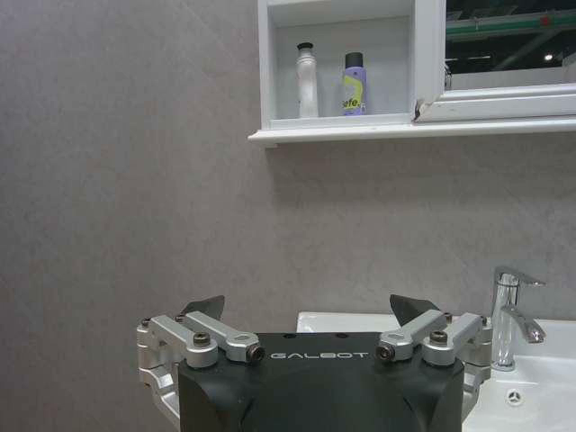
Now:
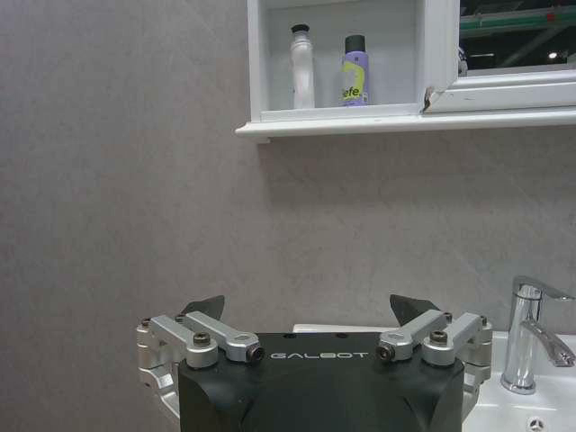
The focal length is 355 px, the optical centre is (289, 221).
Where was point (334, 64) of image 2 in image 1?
[335, 77]
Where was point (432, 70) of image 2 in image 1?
[422, 85]
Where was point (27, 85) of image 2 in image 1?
[53, 94]
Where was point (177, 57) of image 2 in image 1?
[192, 69]
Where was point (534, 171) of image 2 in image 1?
[514, 173]
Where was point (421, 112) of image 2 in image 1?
[412, 121]
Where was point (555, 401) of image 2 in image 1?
[532, 377]
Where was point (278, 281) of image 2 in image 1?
[284, 273]
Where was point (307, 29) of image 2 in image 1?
[311, 46]
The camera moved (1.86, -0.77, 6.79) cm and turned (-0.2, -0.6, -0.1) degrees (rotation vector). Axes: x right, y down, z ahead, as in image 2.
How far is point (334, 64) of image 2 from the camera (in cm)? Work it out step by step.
Same point in image 1: (335, 77)
Lens distortion: small
Corrected for the turn = (335, 77) rotated by (0.2, 0.6, 0.1) degrees = (339, 75)
Shift in y = 75 - 64 = 11 px
Pixels from centre = 75 - 221 = -146 px
Depth = (focal length * move down - pixels from centre * move ahead) / shift = (355 * (-0.77) - (-146) * 6.79) / 11 = (-273.35 - (-991.34)) / 11 = 717.99 / 11 = 65.3 cm
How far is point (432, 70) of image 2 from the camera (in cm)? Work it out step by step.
Same point in image 1: (422, 85)
Lens distortion: small
Corrected for the turn = (422, 85) rotated by (0.2, 0.6, 0.1) degrees = (427, 83)
Shift in y = 83 - 70 = 13 px
Pixels from centre = 83 - 221 = -138 px
Depth = (focal length * move down - pixels from centre * move ahead) / shift = (355 * (-0.77) - (-138) * 6.79) / 13 = (-273.35 - (-937.02)) / 13 = 663.67 / 13 = 51.1 cm
